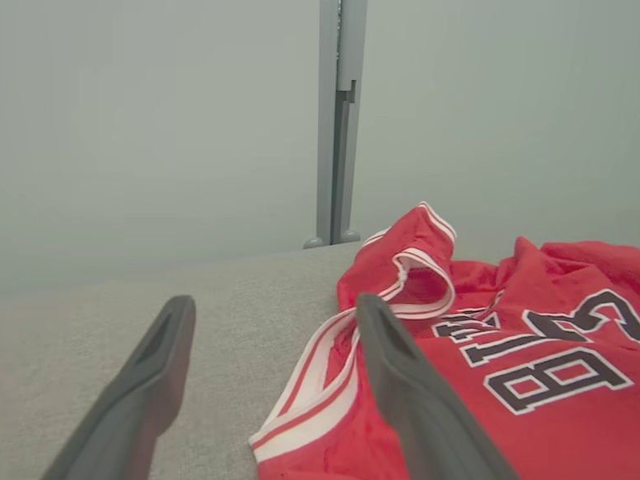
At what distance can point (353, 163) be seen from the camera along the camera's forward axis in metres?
0.727

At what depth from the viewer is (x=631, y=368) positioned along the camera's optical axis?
221 mm

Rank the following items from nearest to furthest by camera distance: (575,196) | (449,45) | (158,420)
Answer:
(158,420) < (449,45) < (575,196)

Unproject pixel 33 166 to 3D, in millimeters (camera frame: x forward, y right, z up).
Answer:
(529, -395, 103)

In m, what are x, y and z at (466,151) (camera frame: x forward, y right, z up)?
(0.792, 0.267, 0.163)

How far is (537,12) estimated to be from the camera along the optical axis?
2.378 feet

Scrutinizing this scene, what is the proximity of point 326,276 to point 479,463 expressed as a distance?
12.32 inches

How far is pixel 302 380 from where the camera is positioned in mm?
231

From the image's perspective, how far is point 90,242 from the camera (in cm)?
59.4

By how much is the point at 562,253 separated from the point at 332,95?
436 millimetres

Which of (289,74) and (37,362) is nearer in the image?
(37,362)

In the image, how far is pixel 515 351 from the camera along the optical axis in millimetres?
241

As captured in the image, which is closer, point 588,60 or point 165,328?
point 165,328

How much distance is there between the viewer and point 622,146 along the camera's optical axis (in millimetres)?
912

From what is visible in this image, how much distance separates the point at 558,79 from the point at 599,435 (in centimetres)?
76.8

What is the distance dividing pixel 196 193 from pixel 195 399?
45.5 cm

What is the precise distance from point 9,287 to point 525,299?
675mm

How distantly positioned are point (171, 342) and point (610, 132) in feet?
3.430

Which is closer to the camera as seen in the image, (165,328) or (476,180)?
(165,328)

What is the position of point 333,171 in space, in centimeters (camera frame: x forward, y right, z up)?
(72.6, 2.0, 11.8)

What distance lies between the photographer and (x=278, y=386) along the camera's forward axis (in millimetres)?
239

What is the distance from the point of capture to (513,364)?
238 millimetres

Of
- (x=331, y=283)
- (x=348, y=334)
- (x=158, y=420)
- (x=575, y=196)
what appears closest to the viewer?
(x=158, y=420)
